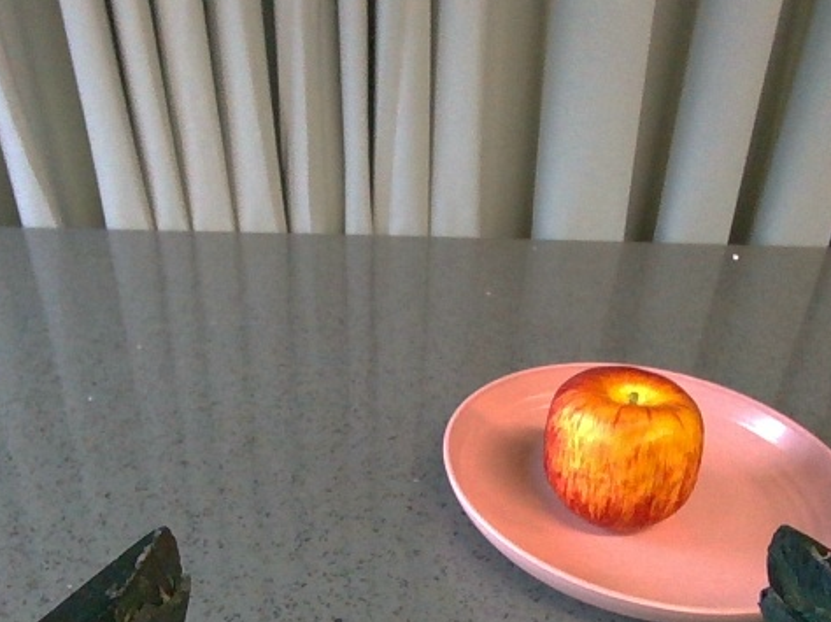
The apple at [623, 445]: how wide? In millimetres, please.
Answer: about 67 mm
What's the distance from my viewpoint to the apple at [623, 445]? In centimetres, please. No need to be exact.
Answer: about 29 cm
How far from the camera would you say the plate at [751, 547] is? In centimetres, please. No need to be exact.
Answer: about 32 cm
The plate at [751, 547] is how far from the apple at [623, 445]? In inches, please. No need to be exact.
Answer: about 4 in
